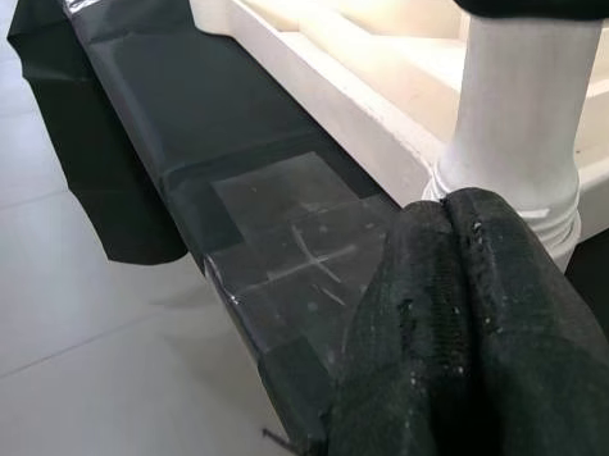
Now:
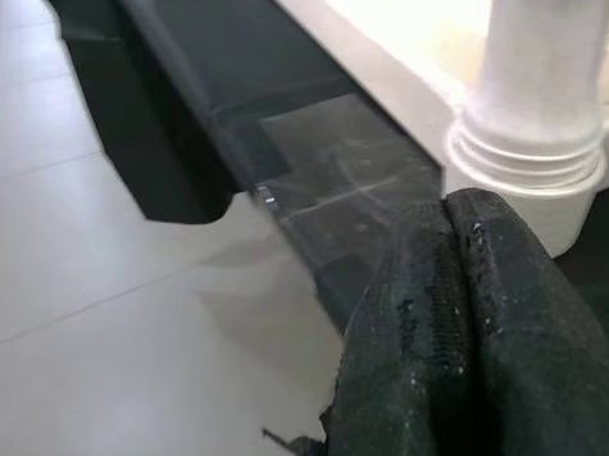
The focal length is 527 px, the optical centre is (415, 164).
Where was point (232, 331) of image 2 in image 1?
[201, 377]
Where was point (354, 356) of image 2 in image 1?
on the gripper
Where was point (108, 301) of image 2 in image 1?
[69, 348]
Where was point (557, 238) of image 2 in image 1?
hidden
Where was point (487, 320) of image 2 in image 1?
on the gripper
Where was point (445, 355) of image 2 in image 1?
on the gripper
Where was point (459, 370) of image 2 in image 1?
on the gripper
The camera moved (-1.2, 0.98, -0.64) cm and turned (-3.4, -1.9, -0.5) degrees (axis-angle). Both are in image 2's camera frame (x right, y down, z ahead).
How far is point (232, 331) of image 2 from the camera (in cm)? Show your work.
Match in image 1: (201, 377)
Lens distortion: small
Corrected for the turn = (201, 377) rotated by (3.4, 1.9, 0.5) degrees = (224, 337)
Shift in x = 224 - 232 = -8 px, too small to triangulate
Depth by eye ≈ 82.9 cm
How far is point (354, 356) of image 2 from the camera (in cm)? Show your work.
Match in image 1: it moves with the camera, so can't triangulate
Depth by eye ≈ 6.4 cm
